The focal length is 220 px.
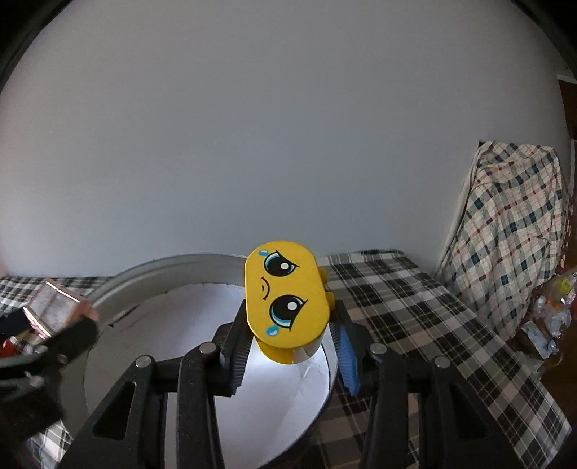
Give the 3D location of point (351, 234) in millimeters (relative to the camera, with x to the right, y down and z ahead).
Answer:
(109, -26, 391)

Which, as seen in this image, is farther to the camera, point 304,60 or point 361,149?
point 361,149

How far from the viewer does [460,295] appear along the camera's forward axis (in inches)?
15.79

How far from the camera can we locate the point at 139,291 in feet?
0.77

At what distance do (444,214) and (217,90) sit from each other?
0.52 m

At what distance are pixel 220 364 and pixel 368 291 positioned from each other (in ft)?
0.91

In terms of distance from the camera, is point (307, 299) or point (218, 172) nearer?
point (307, 299)

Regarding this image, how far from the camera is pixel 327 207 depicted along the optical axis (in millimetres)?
358

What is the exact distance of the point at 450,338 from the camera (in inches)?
8.21

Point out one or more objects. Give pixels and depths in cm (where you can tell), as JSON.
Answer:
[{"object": "lighter checked cloth", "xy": [516, 224]}, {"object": "black-and-white checked cover", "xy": [415, 318], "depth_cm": 25.1}, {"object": "plain pale grey wall", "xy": [289, 126], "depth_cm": 29.0}, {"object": "yellow face toy", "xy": [287, 299], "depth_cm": 10.0}]

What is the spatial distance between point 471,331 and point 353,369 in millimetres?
271

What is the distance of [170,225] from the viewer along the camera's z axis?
312 mm

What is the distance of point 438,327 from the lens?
22.9cm

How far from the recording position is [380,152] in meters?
0.34

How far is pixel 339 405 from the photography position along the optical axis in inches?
6.01

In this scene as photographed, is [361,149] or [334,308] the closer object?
[334,308]

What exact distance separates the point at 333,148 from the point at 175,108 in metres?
0.25

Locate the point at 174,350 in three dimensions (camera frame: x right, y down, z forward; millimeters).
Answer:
(-122, 108, 192)
